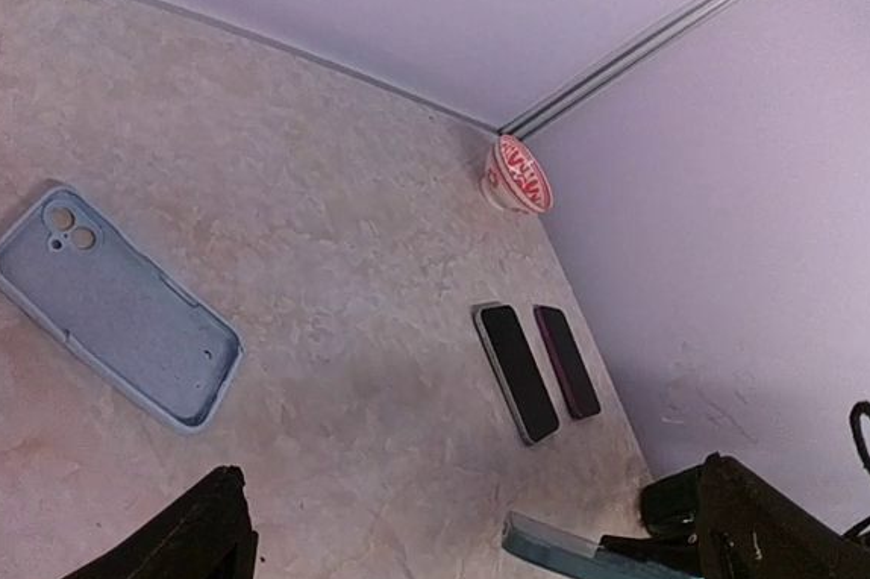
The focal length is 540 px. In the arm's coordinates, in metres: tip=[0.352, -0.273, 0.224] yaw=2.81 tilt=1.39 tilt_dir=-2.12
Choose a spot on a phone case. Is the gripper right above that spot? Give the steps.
Phone case: at (62, 262)
Going straight down, the gripper lands at: (138, 561)
Error right in the image ≈ -0.096 m
Error up in the image ≈ 0.130 m
Image right, in the arm's axes = (cos(yaw), sin(yaw)) = (cos(2.81), sin(2.81)) = (-0.946, 0.326)
Image up, in the arm's axes = (-sin(yaw), cos(yaw)) = (-0.326, -0.946)
Move = error right × image right + error up × image up = -0.096 × (-0.946, 0.326) + 0.130 × (-0.326, -0.946) = (0.048, -0.154) m
New position = tip + move = (0.352, -0.273) + (0.048, -0.154) = (0.400, -0.427) m
Distance to move = √(0.048² + (-0.154)²) = 0.161 m
Lined up (within 0.02 m)? 0.161 ≥ 0.02, so no
